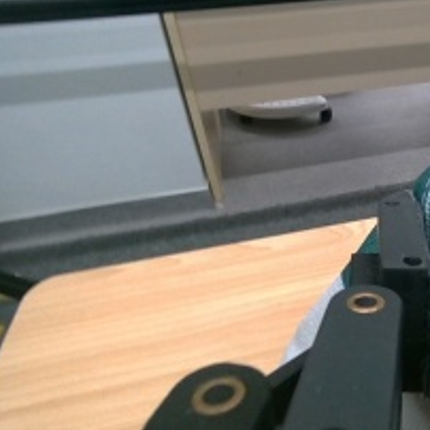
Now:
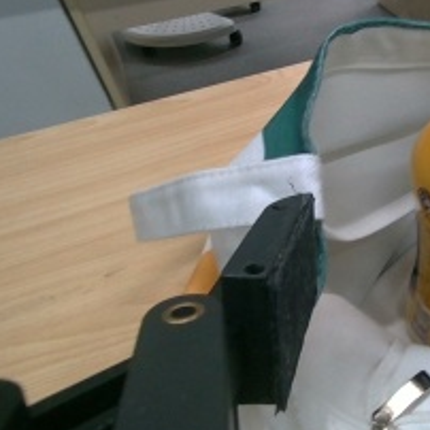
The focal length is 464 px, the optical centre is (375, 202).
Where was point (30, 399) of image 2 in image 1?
out of view
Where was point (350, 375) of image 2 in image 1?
out of view
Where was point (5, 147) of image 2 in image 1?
[95, 280]
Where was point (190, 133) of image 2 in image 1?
[265, 291]
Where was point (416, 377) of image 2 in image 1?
out of view
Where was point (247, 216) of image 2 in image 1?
out of view
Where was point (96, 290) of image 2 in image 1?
out of view
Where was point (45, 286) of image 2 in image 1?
out of view
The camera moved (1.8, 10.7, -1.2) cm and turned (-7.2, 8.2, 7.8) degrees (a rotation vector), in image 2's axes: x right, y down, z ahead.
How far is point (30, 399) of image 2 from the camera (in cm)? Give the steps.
In image 1: out of view, so can't triangulate
Depth by eye ≈ 23.8 cm
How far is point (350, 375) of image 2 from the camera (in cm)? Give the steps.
In image 1: out of view, so can't triangulate
Depth by eye ≈ 19.6 cm
